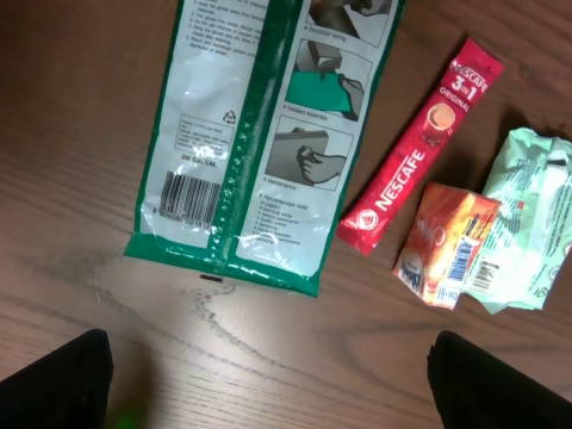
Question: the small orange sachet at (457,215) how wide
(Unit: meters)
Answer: Approx. 0.045 m

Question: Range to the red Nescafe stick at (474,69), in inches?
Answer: Approx. 9.9 in

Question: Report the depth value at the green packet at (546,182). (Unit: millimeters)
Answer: Approx. 259 mm

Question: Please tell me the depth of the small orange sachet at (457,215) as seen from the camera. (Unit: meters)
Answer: Approx. 0.232 m

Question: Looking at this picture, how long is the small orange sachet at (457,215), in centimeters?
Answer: Approx. 7.1 cm

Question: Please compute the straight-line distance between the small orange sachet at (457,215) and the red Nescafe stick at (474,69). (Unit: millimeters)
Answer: Approx. 100 mm

